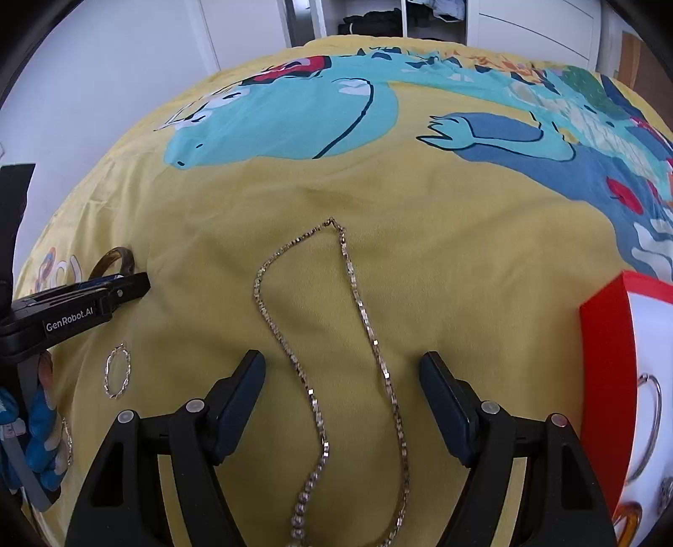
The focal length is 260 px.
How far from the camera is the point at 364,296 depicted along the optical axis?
0.121 meters

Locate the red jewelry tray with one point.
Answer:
[605, 361]

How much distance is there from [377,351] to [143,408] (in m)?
0.135

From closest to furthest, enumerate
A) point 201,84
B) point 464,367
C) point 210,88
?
point 464,367
point 210,88
point 201,84

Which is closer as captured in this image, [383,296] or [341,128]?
[383,296]

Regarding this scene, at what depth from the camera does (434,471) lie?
8.0cm

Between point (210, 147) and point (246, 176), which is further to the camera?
point (210, 147)

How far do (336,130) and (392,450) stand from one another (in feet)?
0.774

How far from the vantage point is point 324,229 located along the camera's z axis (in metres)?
0.142

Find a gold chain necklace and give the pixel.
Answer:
[350,278]

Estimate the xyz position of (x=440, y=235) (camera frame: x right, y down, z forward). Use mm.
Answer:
(52, -28, 130)

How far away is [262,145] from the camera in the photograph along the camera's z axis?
0.203m

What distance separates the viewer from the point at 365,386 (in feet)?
0.333

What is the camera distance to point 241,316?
123 millimetres

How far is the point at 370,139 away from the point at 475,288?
14.6cm

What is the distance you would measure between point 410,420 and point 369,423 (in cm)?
1.6

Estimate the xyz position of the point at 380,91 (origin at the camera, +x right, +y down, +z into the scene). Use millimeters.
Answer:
(46, -239, 250)

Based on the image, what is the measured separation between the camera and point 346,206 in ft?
0.487

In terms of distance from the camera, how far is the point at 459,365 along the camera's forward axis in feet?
0.324

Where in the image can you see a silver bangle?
[650, 424]
